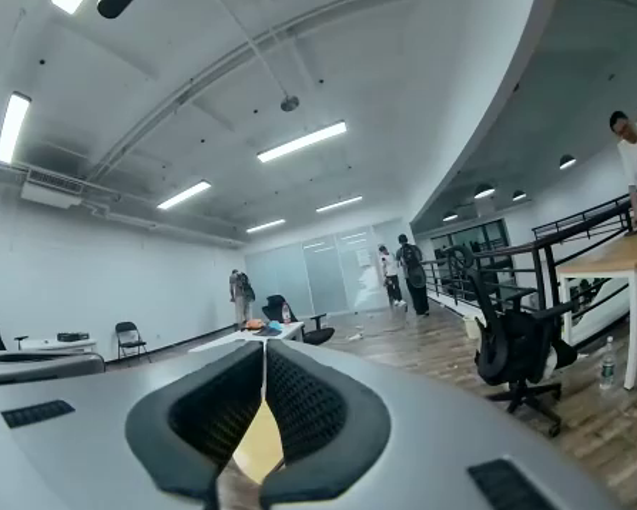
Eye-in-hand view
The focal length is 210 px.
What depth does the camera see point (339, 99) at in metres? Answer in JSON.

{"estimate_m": 2.96}

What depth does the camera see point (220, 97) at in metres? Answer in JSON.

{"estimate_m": 2.27}

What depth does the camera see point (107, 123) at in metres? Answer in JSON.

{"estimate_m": 1.63}

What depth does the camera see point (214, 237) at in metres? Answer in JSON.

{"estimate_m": 5.38}

